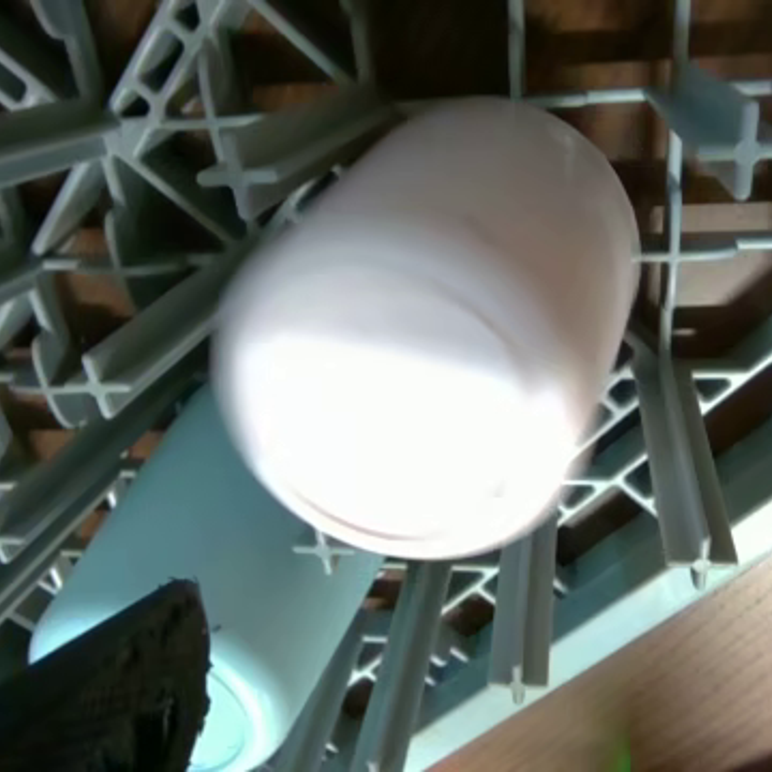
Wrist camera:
The gap from the gripper tips to the light blue cup is around 9 centimeters.
